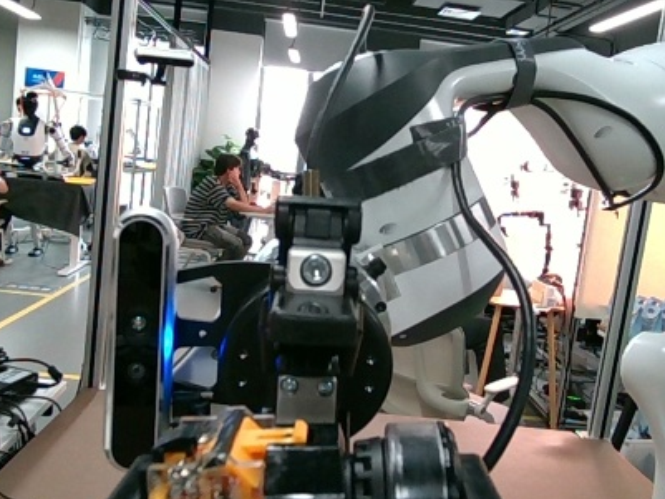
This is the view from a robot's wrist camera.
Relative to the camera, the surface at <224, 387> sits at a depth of 24 cm.
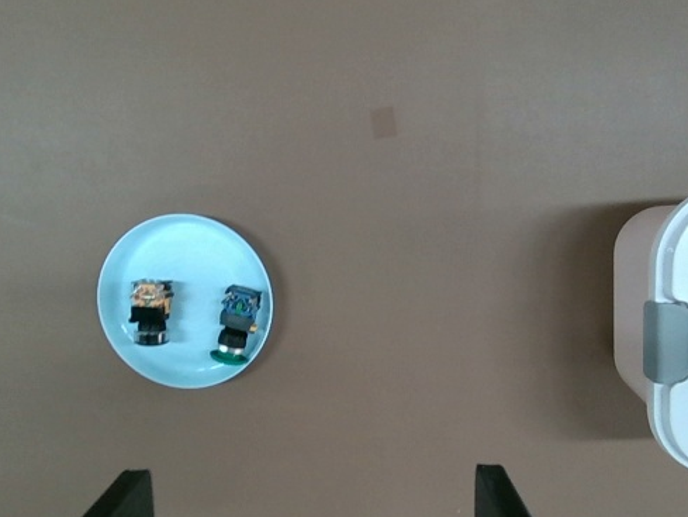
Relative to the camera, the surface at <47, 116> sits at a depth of 57 cm.
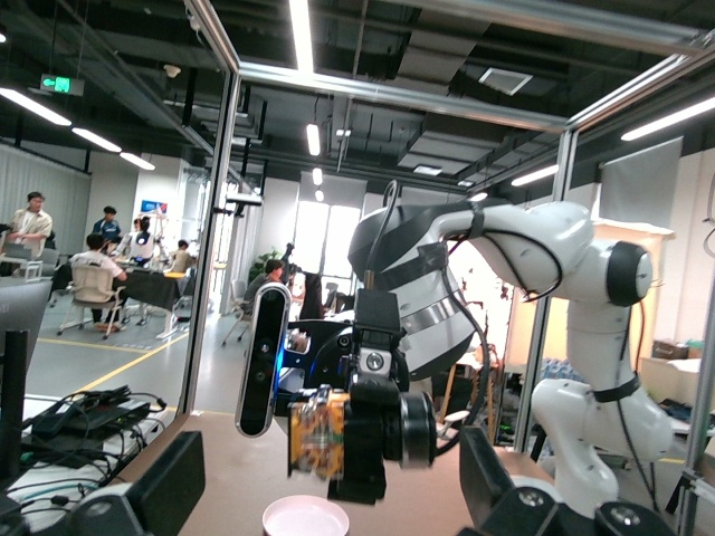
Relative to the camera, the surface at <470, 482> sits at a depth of 13 cm.
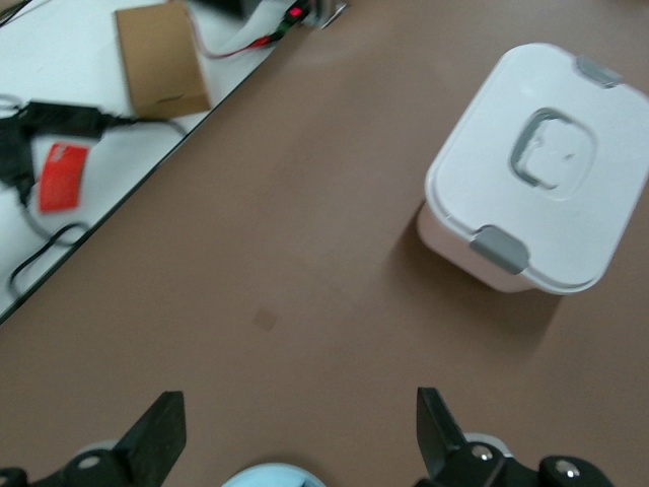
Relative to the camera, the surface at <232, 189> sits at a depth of 62 cm.
